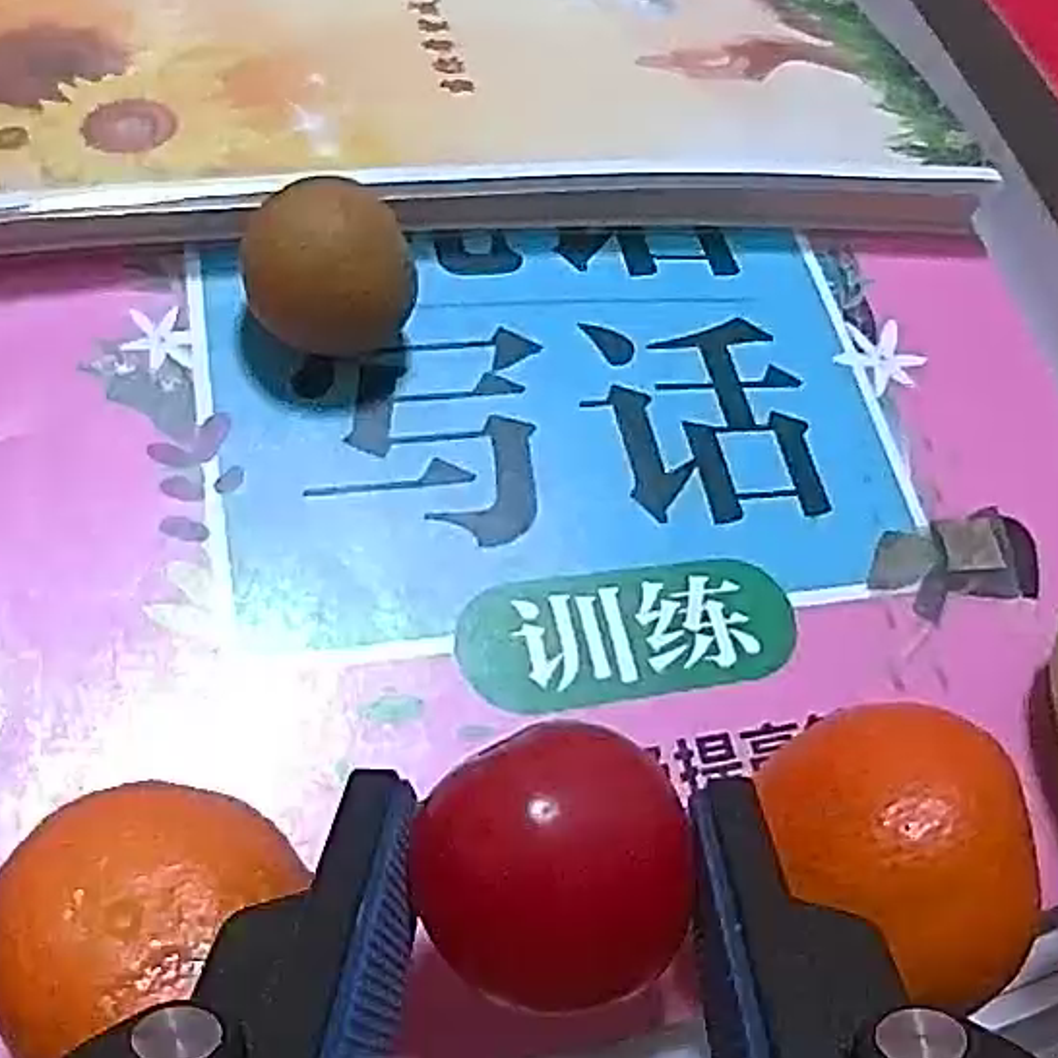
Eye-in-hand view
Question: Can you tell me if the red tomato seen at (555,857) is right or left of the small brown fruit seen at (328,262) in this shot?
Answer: right

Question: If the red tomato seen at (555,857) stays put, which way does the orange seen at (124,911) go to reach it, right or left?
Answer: right

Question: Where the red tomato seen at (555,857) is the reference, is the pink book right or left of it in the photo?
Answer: left

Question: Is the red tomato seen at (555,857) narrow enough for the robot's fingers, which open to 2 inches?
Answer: Yes

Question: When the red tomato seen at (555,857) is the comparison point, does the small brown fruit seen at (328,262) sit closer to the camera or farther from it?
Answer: farther

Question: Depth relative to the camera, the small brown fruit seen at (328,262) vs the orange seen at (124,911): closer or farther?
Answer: farther

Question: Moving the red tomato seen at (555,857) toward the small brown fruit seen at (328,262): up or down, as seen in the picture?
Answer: up

